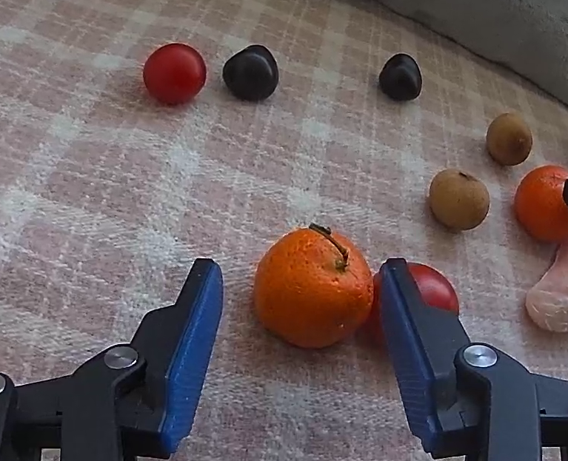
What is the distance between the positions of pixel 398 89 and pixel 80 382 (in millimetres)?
200

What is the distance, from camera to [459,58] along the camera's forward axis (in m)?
0.280

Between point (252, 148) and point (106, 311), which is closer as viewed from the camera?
point (106, 311)

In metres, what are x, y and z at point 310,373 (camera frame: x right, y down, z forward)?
(0.008, 0.045, 0.138)

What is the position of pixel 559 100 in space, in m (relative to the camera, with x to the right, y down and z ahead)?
(0.222, -0.097, 0.307)

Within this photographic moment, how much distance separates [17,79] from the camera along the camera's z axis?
0.154m

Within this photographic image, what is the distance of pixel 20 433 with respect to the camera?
7.0 centimetres

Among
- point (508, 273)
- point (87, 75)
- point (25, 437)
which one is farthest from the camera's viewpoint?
point (508, 273)

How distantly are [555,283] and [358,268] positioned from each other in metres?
0.112

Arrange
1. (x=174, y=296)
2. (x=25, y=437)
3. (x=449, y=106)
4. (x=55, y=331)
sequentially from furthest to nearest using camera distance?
(x=449, y=106) > (x=174, y=296) > (x=55, y=331) > (x=25, y=437)

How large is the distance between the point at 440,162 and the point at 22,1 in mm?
223

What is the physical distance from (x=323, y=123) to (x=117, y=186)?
97 mm

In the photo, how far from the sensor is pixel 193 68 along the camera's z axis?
169mm

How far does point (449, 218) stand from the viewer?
0.604ft

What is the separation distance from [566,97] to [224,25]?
0.270 m

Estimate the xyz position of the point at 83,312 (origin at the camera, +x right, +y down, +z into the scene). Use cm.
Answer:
(-5.8, 2.6, 12.3)

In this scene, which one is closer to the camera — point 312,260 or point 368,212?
point 312,260

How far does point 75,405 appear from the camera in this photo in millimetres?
71

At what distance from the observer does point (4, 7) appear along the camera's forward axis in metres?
0.169

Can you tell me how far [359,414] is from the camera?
135 millimetres

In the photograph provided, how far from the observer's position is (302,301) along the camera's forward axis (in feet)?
0.415

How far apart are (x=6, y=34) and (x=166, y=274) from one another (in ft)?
0.438

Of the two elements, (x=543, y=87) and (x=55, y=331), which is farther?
(x=543, y=87)
